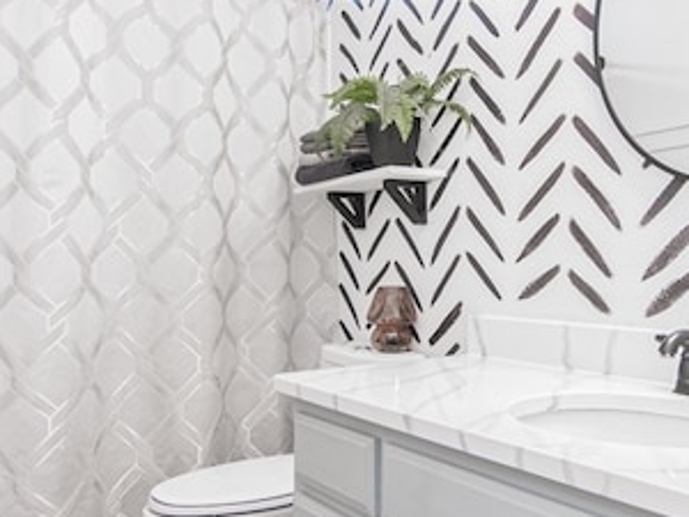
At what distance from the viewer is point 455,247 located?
1.86 m

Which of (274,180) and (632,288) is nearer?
(632,288)

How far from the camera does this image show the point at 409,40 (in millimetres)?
2072

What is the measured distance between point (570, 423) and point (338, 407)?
0.45 meters

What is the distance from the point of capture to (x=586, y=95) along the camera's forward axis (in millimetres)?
1430

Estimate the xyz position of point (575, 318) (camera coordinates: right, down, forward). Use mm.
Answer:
(535, 139, 1461)

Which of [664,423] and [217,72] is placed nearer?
[664,423]

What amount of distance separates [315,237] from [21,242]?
34.0 inches

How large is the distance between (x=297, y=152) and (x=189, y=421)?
37.9 inches

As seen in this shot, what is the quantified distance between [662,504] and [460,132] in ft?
4.33

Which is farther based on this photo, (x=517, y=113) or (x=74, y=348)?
(x=74, y=348)

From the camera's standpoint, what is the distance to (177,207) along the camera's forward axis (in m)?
2.26

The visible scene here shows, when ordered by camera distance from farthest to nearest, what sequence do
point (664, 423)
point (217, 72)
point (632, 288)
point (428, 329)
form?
point (217, 72) > point (428, 329) > point (632, 288) > point (664, 423)

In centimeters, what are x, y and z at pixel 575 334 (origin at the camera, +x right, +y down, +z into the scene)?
(52, 17, 143)

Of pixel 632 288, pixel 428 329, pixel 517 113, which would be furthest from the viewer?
pixel 428 329

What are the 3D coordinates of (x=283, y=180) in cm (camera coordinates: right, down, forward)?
(-19, -27, 242)

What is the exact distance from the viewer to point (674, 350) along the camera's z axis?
1095 millimetres

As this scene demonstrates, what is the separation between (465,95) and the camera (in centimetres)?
182

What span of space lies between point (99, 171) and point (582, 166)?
56.9 inches

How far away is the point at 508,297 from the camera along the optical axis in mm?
1661

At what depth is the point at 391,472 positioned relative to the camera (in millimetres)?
1168

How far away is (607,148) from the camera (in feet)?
4.53

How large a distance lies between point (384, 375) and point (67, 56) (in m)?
1.39
